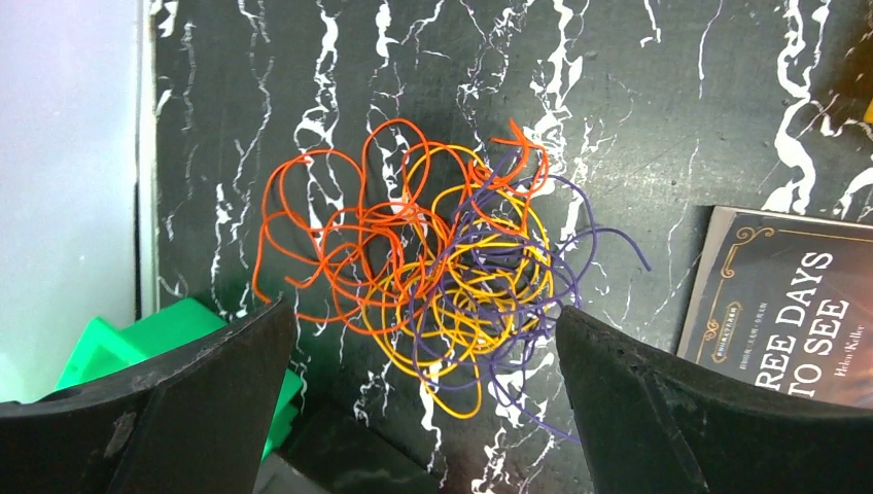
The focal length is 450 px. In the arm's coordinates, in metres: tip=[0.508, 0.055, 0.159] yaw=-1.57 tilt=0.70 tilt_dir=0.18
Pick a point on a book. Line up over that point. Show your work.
Book: at (777, 329)
Going straight down, the gripper lands at: (452, 244)
Gap right in the picture ≈ 0.189 m
Gap up in the picture ≈ -0.046 m
Picture right, in the arm's axes = (cos(yaw), sin(yaw)) = (cos(-1.57), sin(-1.57)) = (0.001, -1.000)
Picture up, in the arm's axes = (-sin(yaw), cos(yaw)) = (1.000, 0.001)
Move = gap right × picture right + gap up × picture up = 0.189 × (0.001, -1.000) + (-0.046) × (1.000, 0.001) = (-0.046, -0.189) m
Target = tip + move = (0.508, 0.055) + (-0.046, -0.189) = (0.462, -0.134) m
Length of the move = √((-0.046)² + (-0.189)²) = 0.195 m
Lined up already (within 0.02 m)? 0.195 ≥ 0.02, so no
